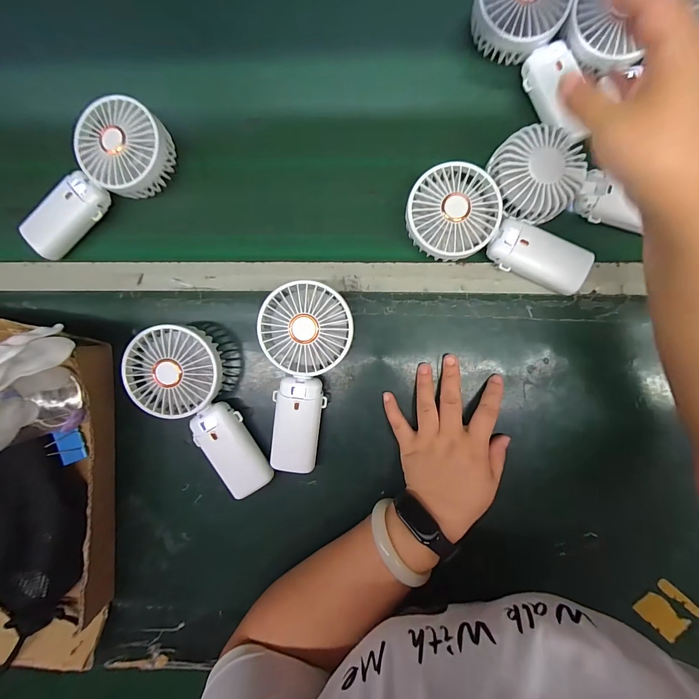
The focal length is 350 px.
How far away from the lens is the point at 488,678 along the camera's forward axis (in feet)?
0.684

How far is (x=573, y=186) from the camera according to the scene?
0.329 meters

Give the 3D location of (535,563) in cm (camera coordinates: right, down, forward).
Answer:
(18.4, 21.3, 34.6)

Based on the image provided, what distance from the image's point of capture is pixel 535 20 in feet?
1.083

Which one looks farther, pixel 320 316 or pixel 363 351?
pixel 363 351

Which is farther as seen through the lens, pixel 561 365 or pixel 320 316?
pixel 561 365

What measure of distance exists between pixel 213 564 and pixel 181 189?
0.408 m

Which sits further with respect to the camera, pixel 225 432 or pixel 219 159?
pixel 219 159

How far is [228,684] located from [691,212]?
1.532 ft

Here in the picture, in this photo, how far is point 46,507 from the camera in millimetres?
335

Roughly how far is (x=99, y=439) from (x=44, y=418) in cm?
5.4

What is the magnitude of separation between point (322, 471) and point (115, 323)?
277 mm

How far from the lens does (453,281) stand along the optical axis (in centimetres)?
36.5

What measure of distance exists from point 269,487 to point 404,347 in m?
0.198

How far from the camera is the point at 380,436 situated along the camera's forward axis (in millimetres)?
364

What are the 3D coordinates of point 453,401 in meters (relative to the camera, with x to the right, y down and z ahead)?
(0.103, 0.052, 0.346)

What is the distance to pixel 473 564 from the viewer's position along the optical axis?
0.328 meters

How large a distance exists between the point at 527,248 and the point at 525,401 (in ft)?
0.500

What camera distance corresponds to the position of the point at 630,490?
0.365m

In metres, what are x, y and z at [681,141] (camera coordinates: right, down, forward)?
(0.196, -0.123, 0.206)

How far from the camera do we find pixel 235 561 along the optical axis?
36.8 cm
